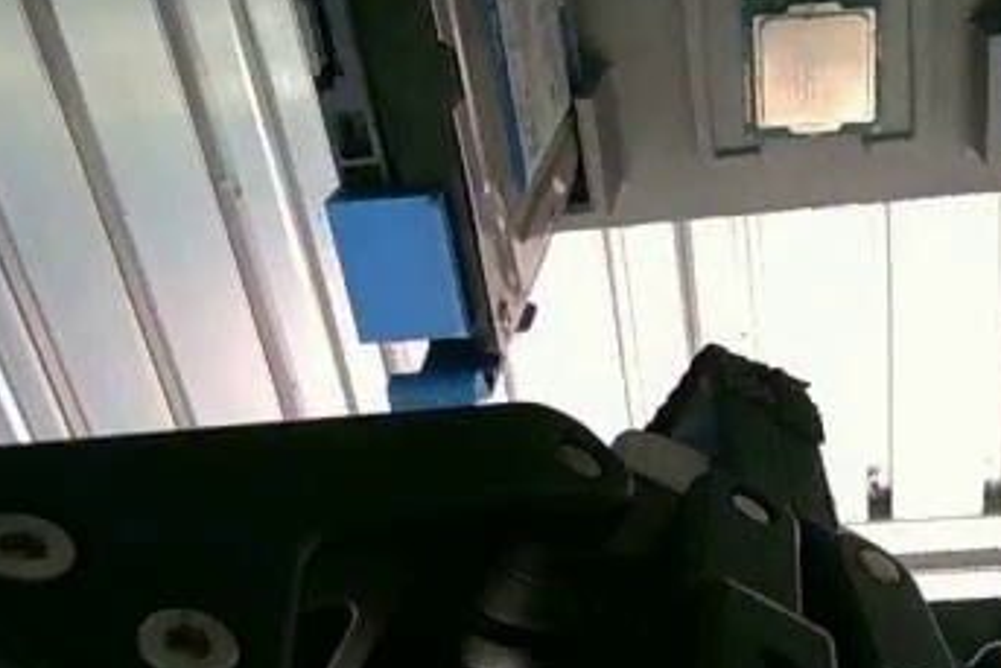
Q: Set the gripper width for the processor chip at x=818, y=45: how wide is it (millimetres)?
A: Looks like 33 mm.
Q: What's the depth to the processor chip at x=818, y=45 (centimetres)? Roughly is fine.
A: Looks like 31 cm.
